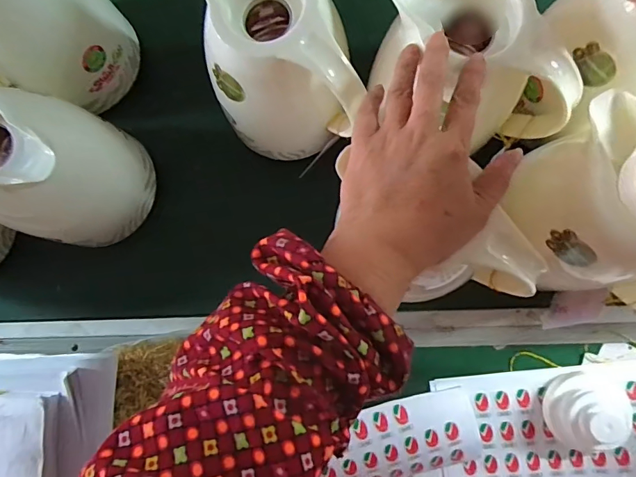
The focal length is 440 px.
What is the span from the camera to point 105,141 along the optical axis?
0.434 meters

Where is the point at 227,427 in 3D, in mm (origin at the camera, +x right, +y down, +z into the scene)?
(-45, 94, 218)

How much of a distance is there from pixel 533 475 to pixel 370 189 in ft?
1.276

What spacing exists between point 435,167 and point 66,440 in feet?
1.239

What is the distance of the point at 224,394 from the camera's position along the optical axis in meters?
0.220

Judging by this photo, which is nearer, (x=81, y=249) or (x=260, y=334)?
(x=260, y=334)

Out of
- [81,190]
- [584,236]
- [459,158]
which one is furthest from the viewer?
[81,190]

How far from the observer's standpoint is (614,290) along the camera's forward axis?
435mm

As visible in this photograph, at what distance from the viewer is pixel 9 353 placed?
434mm

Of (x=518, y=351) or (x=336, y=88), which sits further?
(x=518, y=351)

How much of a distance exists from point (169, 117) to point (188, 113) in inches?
1.27

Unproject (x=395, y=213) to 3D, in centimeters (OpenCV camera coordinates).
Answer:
(5.0, -1.6, 28.9)

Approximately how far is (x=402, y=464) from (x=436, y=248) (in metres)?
0.271

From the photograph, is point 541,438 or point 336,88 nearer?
point 336,88

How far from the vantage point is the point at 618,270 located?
0.427 metres

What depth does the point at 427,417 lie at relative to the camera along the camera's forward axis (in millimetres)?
456

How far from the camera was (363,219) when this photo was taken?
293 millimetres

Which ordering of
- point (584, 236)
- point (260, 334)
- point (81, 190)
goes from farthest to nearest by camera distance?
point (81, 190), point (584, 236), point (260, 334)

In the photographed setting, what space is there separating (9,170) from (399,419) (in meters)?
0.423

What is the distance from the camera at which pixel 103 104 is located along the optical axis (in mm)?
526

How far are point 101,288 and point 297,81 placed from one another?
0.322 meters

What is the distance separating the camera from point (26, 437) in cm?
34.0

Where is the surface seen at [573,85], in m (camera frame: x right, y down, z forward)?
(0.200, -0.121, 0.359)
